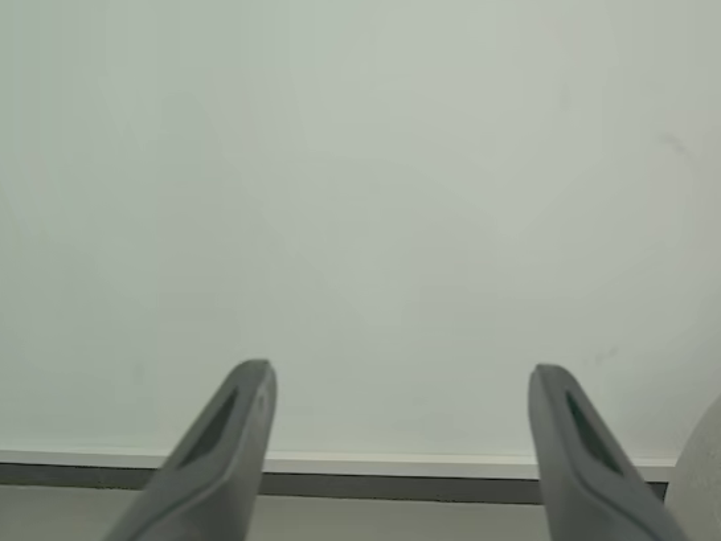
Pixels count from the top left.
The estimated depth of the spot at <318, 319> from the camera is 74.7 centimeters.
The distance from the camera to the spot at <214, 225> is 73.4 centimeters.
Between the spot at <66, 498> and the spot at <416, 197>, the one that lies farther from the camera is the spot at <66, 498>.
From the lens, the spot at <155, 221> is about 74.8 centimeters away.
